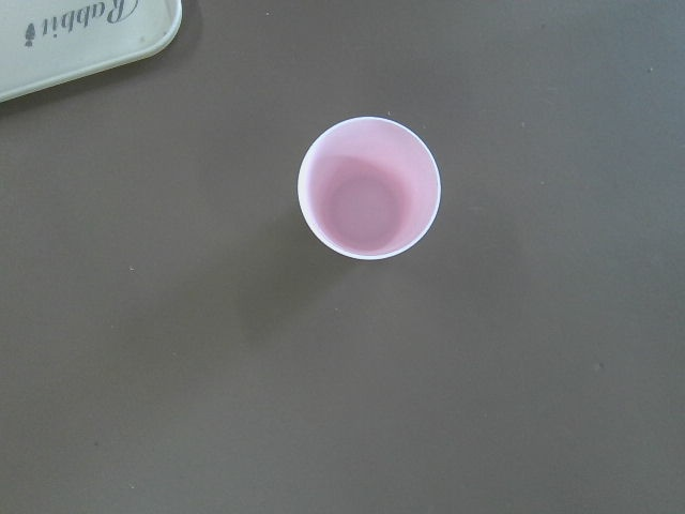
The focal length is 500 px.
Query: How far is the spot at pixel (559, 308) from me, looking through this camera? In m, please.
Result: 0.338
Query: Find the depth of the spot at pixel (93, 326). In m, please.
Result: 0.344
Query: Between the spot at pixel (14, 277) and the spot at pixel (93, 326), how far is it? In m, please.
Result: 0.066
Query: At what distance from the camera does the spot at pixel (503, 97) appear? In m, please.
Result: 0.345
